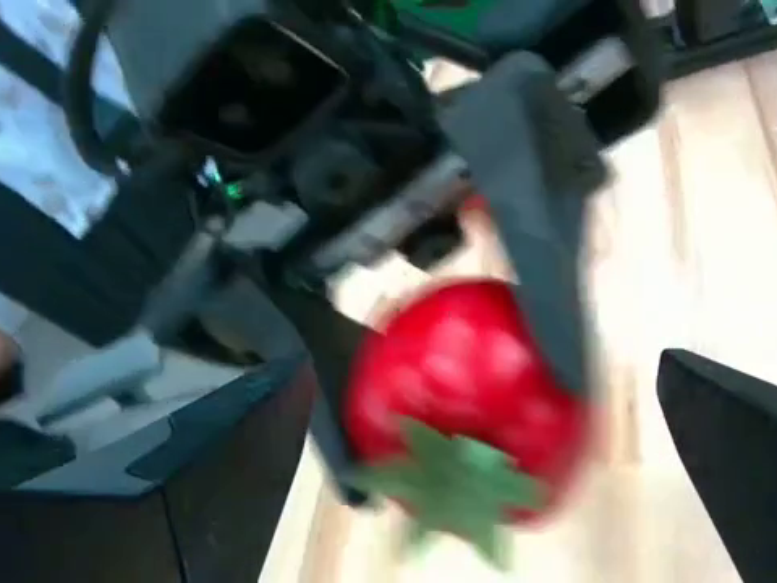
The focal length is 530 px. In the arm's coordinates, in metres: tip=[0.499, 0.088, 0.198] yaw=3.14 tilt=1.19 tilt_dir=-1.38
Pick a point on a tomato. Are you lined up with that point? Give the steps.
Tomato: at (454, 374)
Going straight down, the gripper lands at: (513, 394)
Offset right in the image ≈ -0.011 m
Offset up in the image ≈ 0.006 m
Image right, in the arm's axes = (cos(yaw), sin(yaw)) = (cos(3.14), sin(3.14)) = (-1.000, 0.002)
Image up, in the arm's axes = (-sin(yaw), cos(yaw)) = (-0.002, -1.000)
Move = offset right × image right + offset up × image up = -0.011 × (-1.000, 0.002) + 0.006 × (-0.002, -1.000) = (0.011, -0.006) m
New position = tip + move = (0.499, 0.088) + (0.011, -0.006) = (0.510, 0.082) m
Length of the move = √(0.011² + (-0.006)²) = 0.013 m
Lined up (within 0.02 m)? 0.013 < 0.02, so yes
